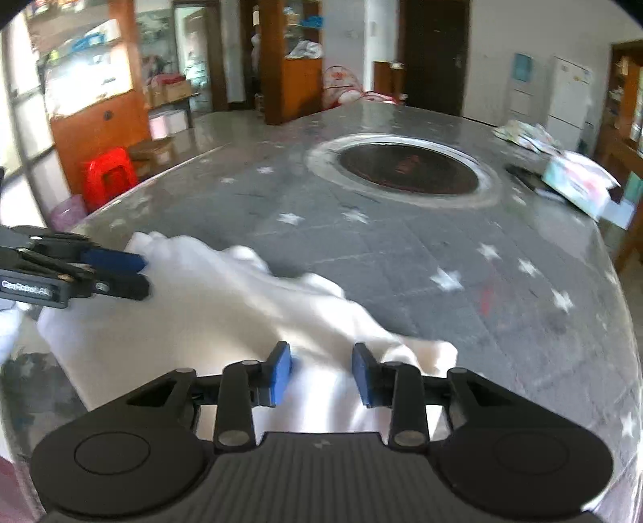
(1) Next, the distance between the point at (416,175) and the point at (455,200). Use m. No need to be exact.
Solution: Somewhere around 0.09 m.
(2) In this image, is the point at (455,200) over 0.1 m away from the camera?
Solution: yes
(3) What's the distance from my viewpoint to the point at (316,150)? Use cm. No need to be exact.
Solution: Its depth is about 50 cm.
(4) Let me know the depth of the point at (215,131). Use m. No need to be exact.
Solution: Estimated at 3.37 m.
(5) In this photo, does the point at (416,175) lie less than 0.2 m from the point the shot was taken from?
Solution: no
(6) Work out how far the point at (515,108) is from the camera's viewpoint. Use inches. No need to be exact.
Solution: Somewhere near 111 in.
